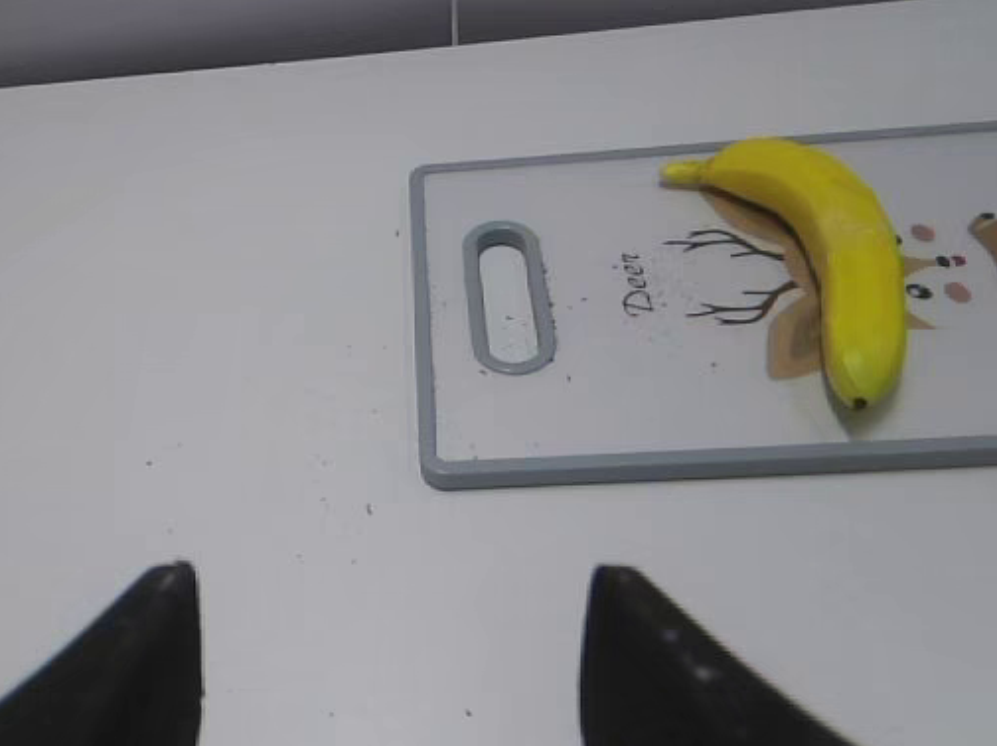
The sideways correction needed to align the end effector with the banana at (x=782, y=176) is 7.9 inches to the right.
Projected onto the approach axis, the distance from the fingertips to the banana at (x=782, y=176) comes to 15.6 inches.
